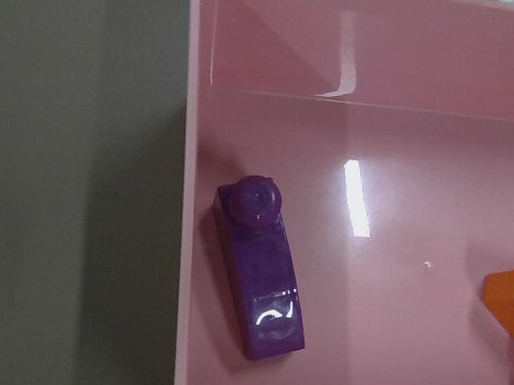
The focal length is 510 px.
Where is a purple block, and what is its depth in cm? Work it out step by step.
Location: (248, 204)
Edges: (243, 179), (278, 355)
Size in the image = sqrt((278 - 243)^2 + (355 - 179)^2) = 179 px
Actual size ≈ 9.7 cm
Depth = focal length * actual size / size in the image = 510 * 9.7 / 179 = 27.6 cm
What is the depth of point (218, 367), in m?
0.291
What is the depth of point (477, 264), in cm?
33.3
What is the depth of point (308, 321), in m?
0.306
